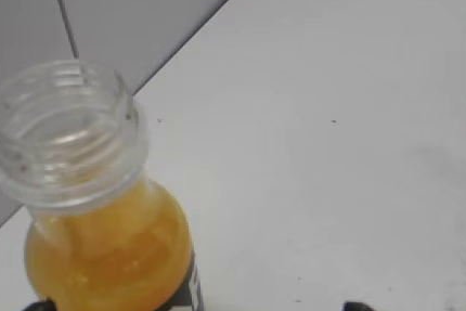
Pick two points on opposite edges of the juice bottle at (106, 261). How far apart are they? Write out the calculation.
Physical size ~ 4.8 cm
Edges: (37, 291), (188, 227)
Size in the image = sqrt((188 - 37)**2 + (291 - 227)**2) = 164 px
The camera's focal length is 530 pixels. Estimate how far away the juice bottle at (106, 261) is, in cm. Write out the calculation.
Depth = focal length * physical size / size in the image = 530 * 4.8 / 164 = 15.5 cm
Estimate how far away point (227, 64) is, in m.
0.442
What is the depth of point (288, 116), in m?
0.388
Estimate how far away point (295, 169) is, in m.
0.350
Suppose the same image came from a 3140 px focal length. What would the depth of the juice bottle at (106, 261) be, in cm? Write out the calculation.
Depth = focal length * physical size / size in the image = 3140 * 4.8 / 164 = 91.9 cm
